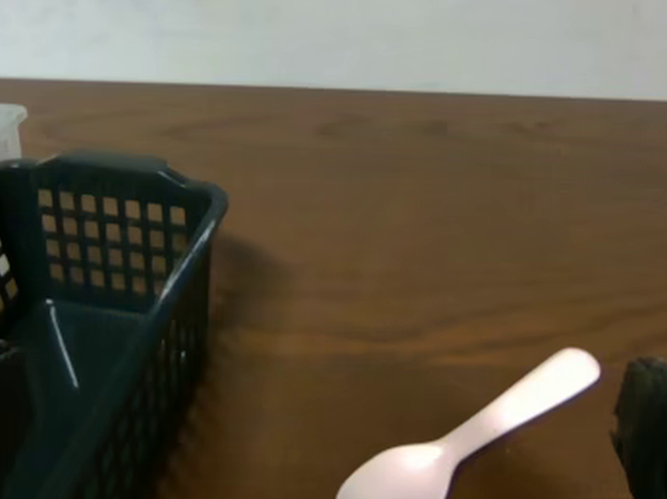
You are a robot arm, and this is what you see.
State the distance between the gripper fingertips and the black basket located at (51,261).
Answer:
approximately 27.7cm
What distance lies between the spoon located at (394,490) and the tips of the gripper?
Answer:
approximately 19.1cm
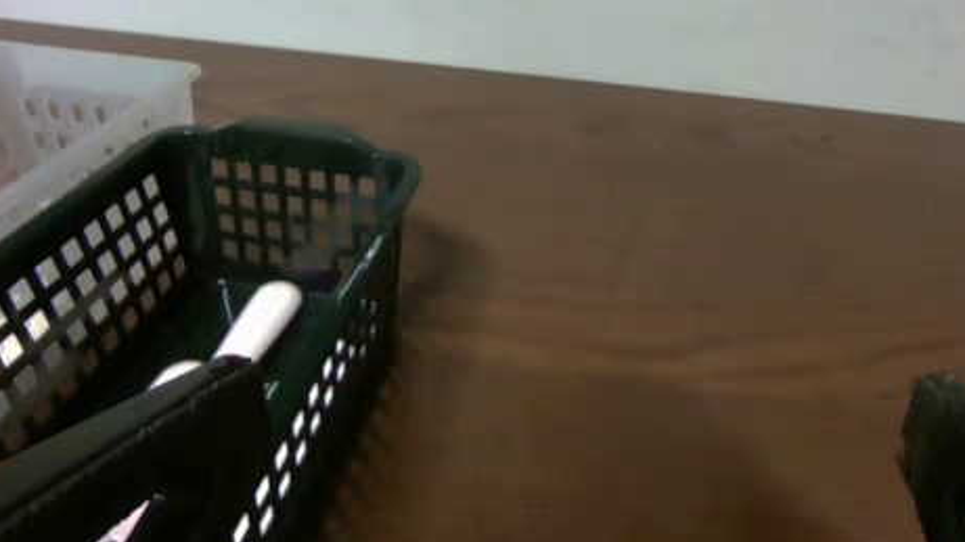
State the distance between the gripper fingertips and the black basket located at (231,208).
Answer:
approximately 29.4cm
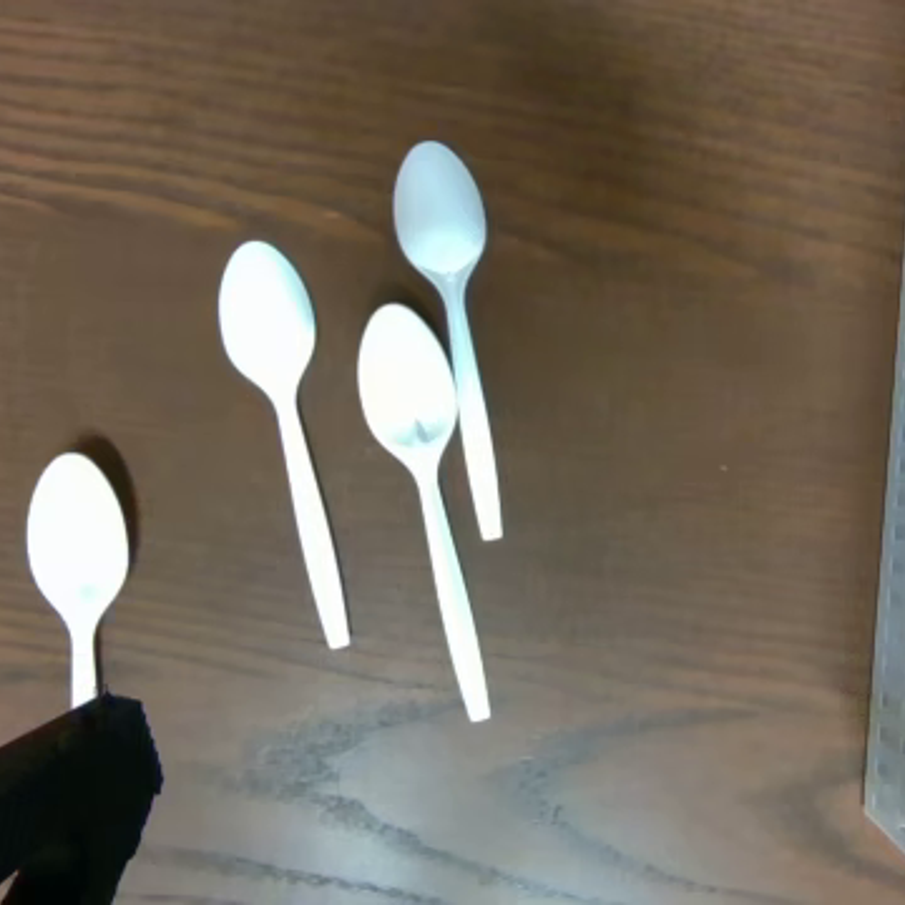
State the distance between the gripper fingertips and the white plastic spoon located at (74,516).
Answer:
approximately 28.3cm
